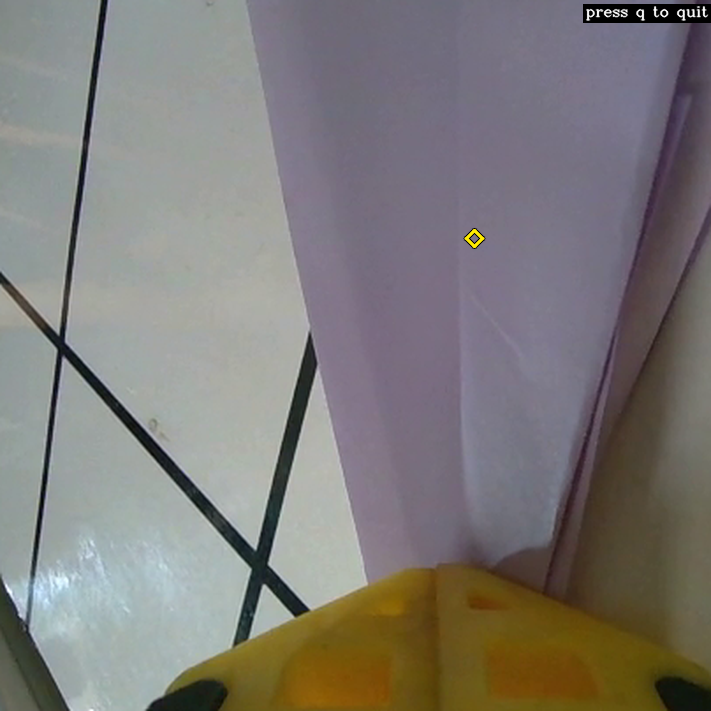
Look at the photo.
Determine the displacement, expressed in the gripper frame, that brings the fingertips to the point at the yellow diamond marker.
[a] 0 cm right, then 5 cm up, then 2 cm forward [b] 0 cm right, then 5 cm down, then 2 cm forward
[a]
